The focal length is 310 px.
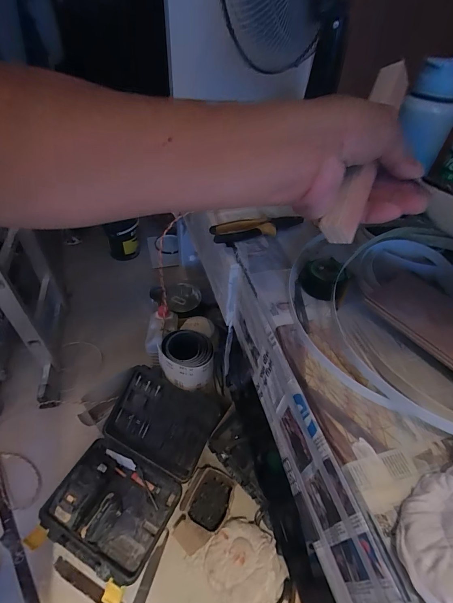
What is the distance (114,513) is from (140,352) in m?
0.554

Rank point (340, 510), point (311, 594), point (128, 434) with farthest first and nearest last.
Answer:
point (128, 434) > point (311, 594) > point (340, 510)

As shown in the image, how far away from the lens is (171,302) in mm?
1264

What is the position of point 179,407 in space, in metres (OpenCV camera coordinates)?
(-0.155, 0.350, 1.034)

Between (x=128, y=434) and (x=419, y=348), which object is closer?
(x=419, y=348)

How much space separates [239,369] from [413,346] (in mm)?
710

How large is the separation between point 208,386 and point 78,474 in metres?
0.495

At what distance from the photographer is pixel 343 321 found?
0.475m

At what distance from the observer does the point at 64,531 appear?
859mm

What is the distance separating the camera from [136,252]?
5.704ft

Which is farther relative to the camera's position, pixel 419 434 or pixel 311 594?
pixel 311 594

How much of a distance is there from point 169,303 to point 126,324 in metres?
0.282

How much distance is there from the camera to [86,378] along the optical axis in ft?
4.025

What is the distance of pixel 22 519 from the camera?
0.907 m

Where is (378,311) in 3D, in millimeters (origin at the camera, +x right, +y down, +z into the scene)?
(205, 14, 423)

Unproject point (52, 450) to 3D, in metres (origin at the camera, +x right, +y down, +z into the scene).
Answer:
(-0.580, 0.499, 1.051)

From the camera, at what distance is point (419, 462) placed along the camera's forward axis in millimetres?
346

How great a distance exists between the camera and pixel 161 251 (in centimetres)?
179.1

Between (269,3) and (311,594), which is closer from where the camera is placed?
(269,3)

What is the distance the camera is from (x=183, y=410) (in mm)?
1028

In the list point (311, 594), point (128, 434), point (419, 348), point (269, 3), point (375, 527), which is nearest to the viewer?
point (375, 527)

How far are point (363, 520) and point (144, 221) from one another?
1619 millimetres

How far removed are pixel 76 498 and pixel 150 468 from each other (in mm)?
211
